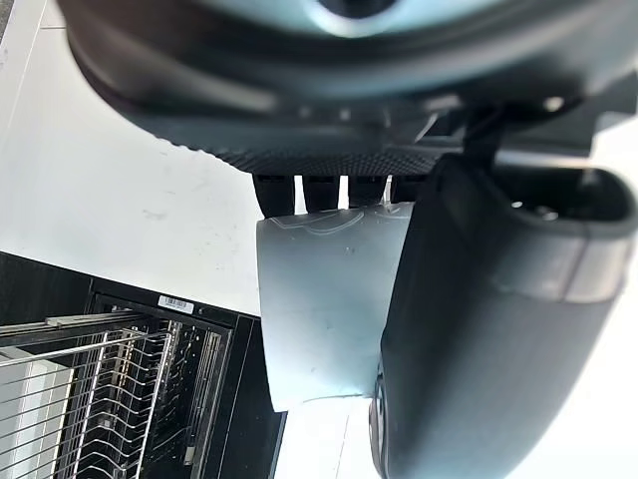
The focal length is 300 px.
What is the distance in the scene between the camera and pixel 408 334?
5.8cm

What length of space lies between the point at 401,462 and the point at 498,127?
2.62 inches

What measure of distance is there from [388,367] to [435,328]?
2.5cm

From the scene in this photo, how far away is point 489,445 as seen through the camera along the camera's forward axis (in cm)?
5.4

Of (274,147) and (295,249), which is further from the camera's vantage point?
(295,249)

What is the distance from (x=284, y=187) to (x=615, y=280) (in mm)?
102

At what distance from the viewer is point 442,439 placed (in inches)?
2.14

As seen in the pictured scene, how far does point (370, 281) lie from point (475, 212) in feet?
0.164

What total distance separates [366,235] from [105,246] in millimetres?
437

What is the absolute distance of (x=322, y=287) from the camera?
0.290 feet

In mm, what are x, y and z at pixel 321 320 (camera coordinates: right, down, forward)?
(-3, 19, 85)

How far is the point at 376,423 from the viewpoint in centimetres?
7.8

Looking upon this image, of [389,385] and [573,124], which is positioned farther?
[389,385]

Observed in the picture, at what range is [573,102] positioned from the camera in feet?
0.134

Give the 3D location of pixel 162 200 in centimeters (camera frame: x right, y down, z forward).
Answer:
(-23.3, -7.5, 40.5)

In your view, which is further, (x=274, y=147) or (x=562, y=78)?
(x=274, y=147)

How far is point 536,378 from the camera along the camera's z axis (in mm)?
44

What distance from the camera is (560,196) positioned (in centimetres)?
4.2

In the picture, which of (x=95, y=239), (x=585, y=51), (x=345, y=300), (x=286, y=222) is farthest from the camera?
(x=95, y=239)

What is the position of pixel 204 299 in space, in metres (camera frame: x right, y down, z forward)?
(-0.172, 0.060, 0.394)

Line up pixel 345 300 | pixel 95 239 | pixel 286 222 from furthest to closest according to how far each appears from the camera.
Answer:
1. pixel 95 239
2. pixel 286 222
3. pixel 345 300

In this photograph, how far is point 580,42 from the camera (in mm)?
34

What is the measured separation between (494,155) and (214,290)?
400 millimetres
